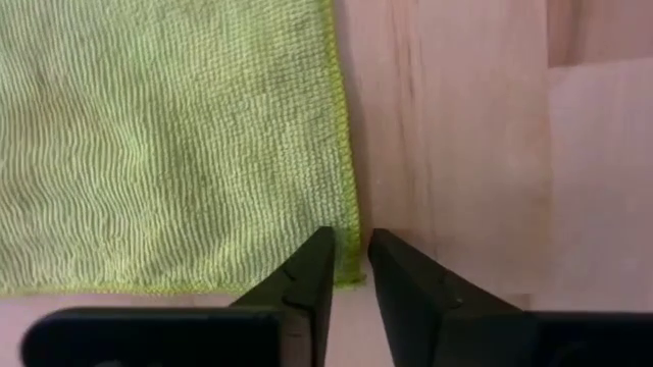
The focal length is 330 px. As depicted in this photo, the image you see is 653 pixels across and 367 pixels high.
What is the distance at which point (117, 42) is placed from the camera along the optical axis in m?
0.10

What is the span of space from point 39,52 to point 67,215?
0.05 metres

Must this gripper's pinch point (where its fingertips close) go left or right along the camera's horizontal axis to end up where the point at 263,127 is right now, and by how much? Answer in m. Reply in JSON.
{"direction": "left", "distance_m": 0.030}

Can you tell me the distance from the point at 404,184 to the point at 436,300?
37 millimetres

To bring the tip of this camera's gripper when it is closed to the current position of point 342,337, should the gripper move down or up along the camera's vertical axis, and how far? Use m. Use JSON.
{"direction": "down", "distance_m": 0.027}

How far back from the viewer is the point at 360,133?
9.2cm

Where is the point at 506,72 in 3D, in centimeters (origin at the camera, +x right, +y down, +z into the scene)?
(4.5, -2.9, 8.4)

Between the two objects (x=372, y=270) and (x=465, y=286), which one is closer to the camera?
(x=465, y=286)

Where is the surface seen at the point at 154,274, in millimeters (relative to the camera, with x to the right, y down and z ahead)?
(-59, 29, 110)

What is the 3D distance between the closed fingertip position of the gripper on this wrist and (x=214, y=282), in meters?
0.05

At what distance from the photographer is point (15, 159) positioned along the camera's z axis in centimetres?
10.6

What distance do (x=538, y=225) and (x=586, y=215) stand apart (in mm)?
12

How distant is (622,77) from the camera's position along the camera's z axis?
0.264 ft

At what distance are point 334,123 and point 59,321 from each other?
7.5 cm

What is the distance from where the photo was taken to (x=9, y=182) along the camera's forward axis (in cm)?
10.7

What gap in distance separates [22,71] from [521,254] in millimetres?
159

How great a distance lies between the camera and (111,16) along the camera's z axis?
9.8 cm

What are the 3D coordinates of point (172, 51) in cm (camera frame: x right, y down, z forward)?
(-4.7, -4.0, 9.8)

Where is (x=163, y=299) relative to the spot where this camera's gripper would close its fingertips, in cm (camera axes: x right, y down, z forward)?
(-6.7, 2.0, 0.4)

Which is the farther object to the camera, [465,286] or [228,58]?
[228,58]

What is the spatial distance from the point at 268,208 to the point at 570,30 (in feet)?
0.31

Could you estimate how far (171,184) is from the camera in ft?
0.34

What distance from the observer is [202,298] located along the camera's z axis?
11.2 cm

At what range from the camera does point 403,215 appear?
9.3cm
